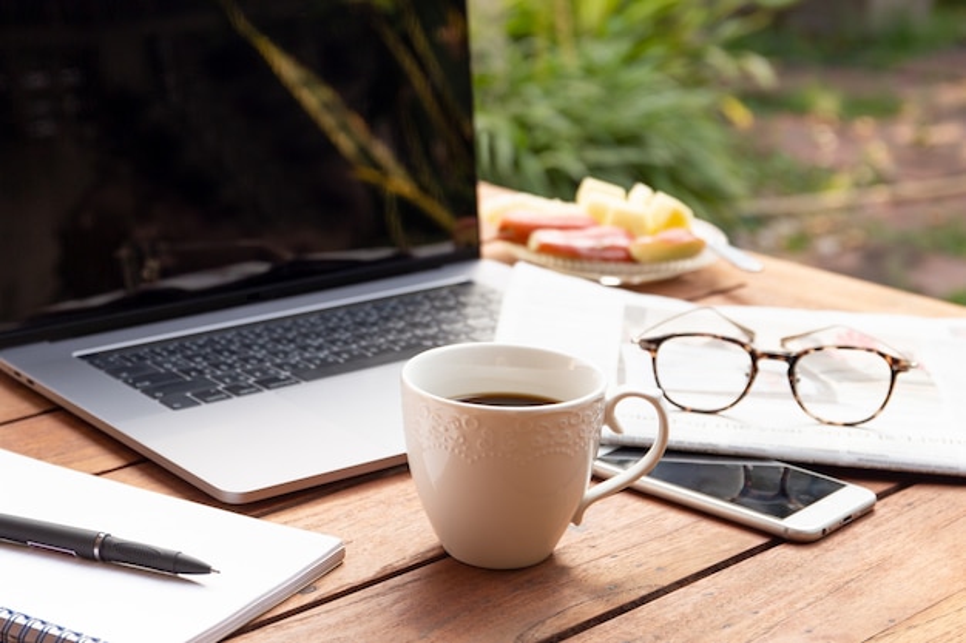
Estimate the distance from the camera to the spot at x=179, y=276. Measure in cm.
102.1
Need depth of the eyeglasses from the camera. Measure in cm.
91.8
How far does the white ceramic coffee mug lie from the point of view of this shot (cm)?
73.2
how much behind the spot at x=570, y=469 is the spot at x=386, y=302
Measure in cm.
29.7
Find the distance between the laptop keyboard and the camera. Measure in cm.
96.9
depth from camera for the smartphone at x=746, y=492
Measure in cm.
81.7
How far is the spot at x=195, y=310 from where the picture was taken (cm)?
102.5
